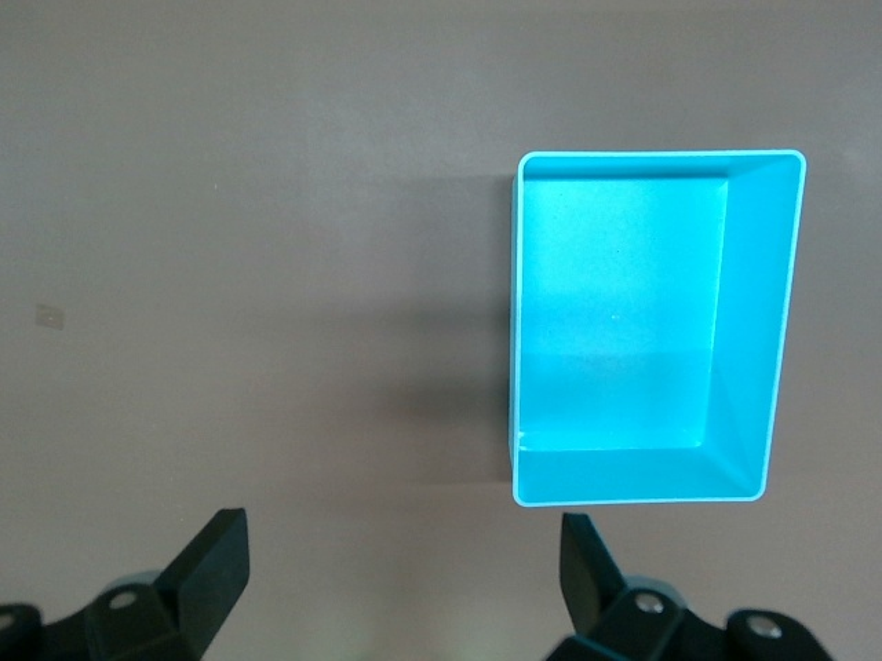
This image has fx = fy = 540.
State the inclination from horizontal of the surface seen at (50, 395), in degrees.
0

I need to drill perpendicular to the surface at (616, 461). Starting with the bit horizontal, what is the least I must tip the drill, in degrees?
3

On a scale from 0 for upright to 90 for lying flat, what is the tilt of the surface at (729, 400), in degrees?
4

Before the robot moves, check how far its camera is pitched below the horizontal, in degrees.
79

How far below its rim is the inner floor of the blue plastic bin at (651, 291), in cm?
9.7

